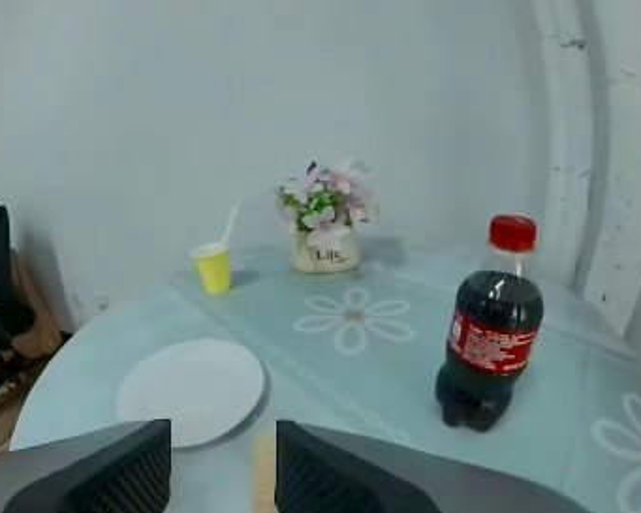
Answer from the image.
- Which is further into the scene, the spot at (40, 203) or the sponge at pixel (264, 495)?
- The spot at (40, 203) is further away.
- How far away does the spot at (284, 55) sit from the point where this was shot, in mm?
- Estimated at 745 mm.
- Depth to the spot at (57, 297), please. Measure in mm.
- Depth: 1219 mm.
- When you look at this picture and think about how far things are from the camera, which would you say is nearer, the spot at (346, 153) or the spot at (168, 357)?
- That's the spot at (168, 357).
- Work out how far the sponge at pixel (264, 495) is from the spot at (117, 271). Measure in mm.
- It comes to 1282 mm.
